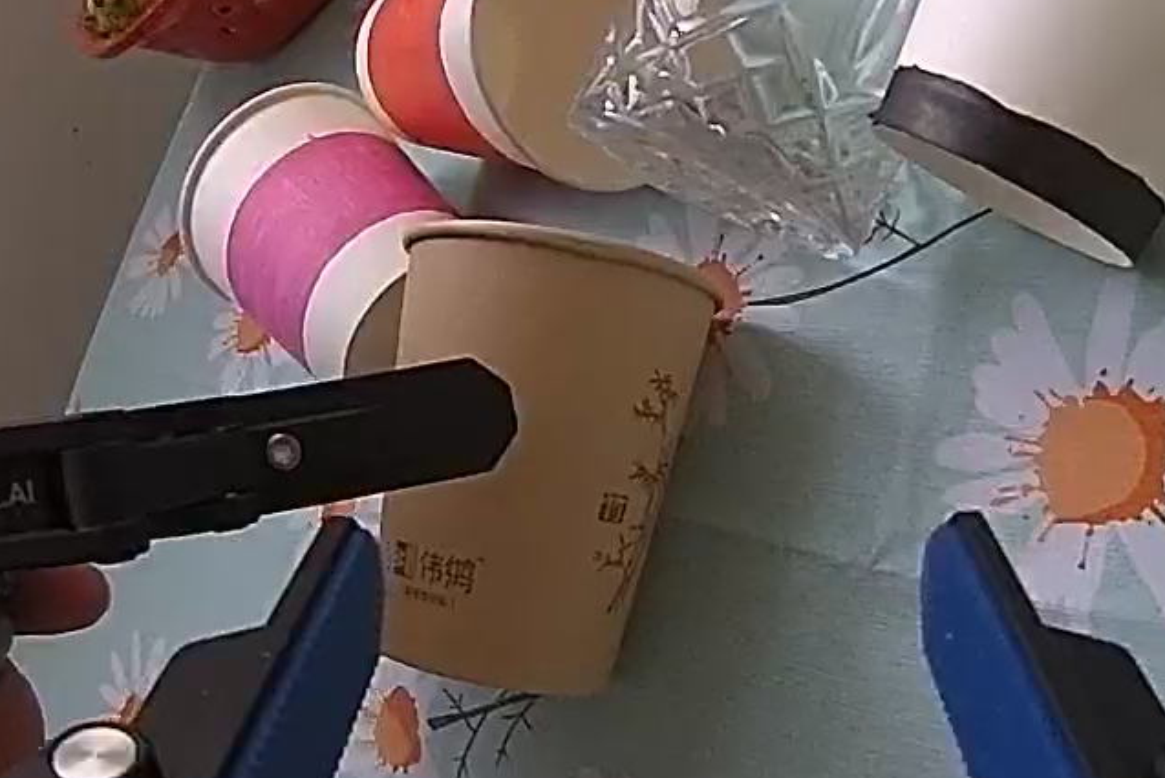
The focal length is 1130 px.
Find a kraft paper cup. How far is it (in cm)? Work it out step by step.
Position in the image: (516, 572)
Edges: (519, 690), (565, 232)
Span in the image = √((565 − 519)² + (690 − 232)²) = 460 px
Real span ≈ 8.9 cm
Depth = focal length × real span ÷ span in the image = 1130 × 8.9 ÷ 460 = 21.9 cm
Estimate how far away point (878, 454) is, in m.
0.22
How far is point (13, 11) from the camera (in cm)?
69.8
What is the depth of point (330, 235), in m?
0.28
